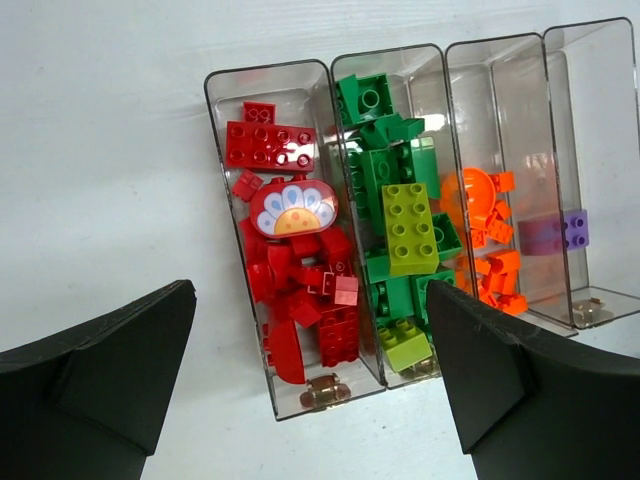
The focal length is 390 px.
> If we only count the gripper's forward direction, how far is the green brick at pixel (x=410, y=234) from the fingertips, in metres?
Close to 0.092 m.
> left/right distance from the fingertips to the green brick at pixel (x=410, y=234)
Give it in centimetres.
About 6.6 cm right.
